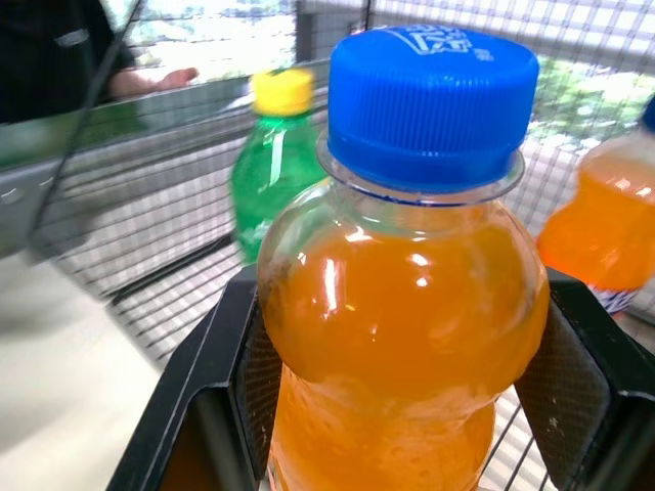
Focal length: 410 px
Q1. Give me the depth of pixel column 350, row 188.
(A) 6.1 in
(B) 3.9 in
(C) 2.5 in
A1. (C)

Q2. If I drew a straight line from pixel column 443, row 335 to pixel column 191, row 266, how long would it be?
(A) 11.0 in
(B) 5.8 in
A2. (A)

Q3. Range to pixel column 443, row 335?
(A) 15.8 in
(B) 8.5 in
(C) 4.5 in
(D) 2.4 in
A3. (D)

